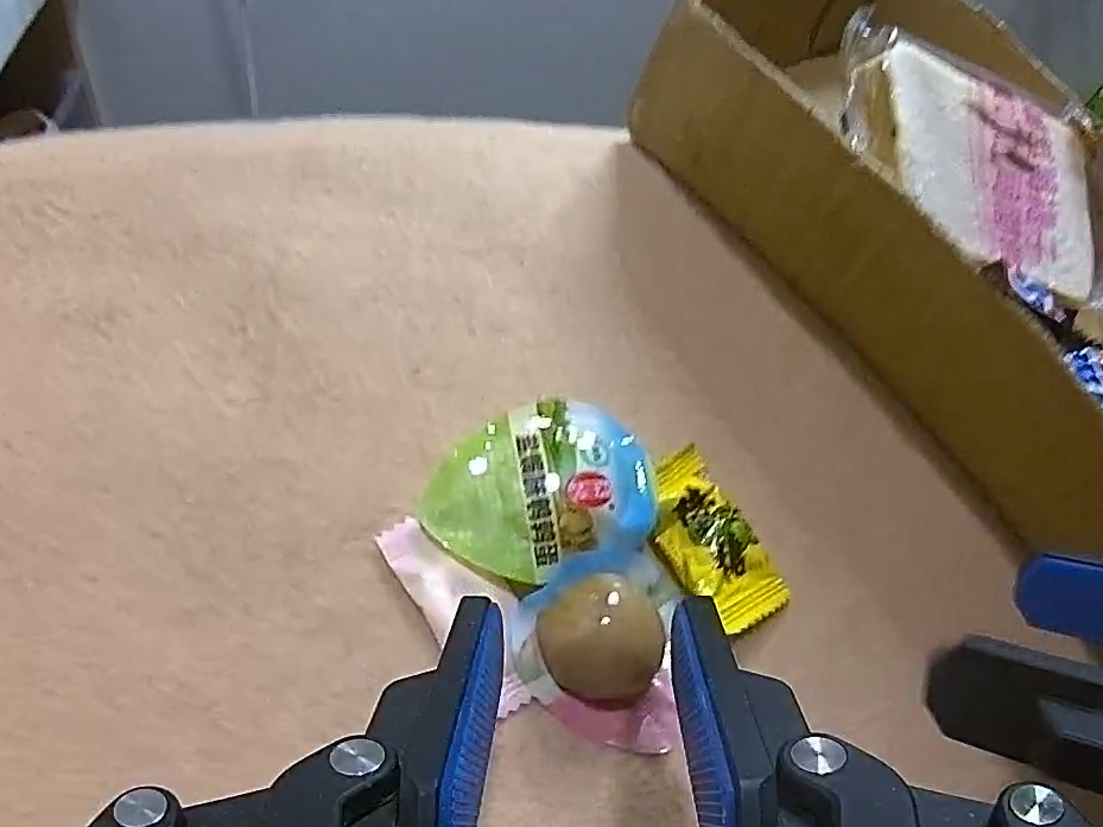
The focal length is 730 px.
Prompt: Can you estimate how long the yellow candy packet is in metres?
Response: ~0.045 meters

